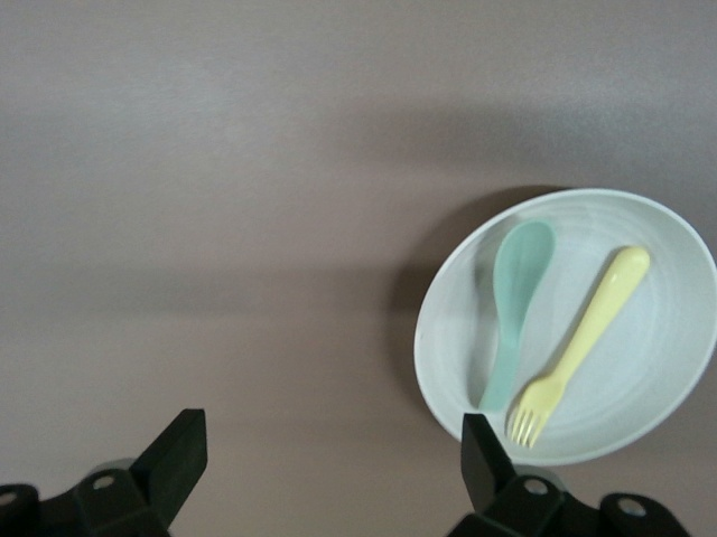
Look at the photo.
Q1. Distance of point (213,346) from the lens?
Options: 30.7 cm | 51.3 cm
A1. 30.7 cm

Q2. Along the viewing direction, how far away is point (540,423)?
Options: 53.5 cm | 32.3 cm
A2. 32.3 cm

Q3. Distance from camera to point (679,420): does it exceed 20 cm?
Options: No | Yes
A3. Yes

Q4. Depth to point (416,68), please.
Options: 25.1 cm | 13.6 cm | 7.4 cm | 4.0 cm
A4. 25.1 cm

